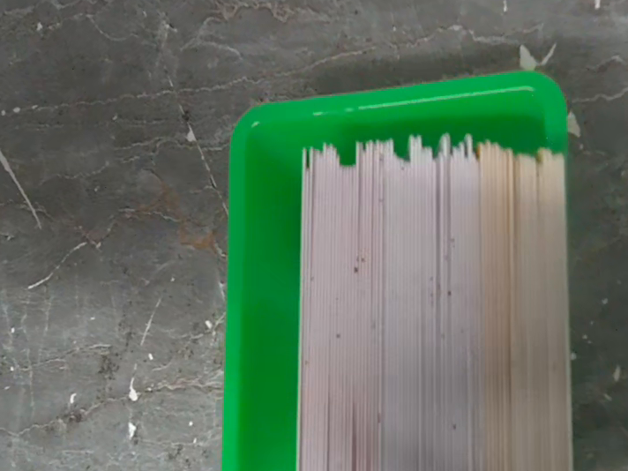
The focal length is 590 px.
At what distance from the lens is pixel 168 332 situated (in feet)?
0.764

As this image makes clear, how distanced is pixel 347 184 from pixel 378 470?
6.6 cm

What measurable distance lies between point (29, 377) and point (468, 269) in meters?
0.198

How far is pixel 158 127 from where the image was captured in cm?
25.2

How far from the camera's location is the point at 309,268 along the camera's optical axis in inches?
6.00

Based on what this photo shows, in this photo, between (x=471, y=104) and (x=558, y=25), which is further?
(x=558, y=25)

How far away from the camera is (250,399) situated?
17.0 centimetres

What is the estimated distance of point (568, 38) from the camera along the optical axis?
0.186m

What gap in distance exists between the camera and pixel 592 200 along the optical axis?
0.173 metres

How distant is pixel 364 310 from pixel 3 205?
0.197 m

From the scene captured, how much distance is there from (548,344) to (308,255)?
6.3cm

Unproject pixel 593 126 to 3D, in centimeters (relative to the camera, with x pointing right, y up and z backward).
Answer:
(8.7, 3.2, -17.7)

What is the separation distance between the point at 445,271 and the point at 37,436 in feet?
0.628

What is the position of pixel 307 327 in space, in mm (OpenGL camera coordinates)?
(-1, -22, -149)

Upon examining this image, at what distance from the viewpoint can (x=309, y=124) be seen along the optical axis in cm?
17.7

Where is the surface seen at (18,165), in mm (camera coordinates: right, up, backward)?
(-120, 25, -281)

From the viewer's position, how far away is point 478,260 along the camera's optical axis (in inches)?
5.30

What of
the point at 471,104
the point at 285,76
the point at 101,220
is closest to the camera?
the point at 471,104

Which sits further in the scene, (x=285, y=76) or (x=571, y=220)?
(x=285, y=76)

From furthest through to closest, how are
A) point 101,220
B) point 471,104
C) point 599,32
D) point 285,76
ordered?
point 101,220, point 285,76, point 599,32, point 471,104

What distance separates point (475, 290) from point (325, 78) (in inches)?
4.51

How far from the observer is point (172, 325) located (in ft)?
0.763

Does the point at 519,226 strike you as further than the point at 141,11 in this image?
No
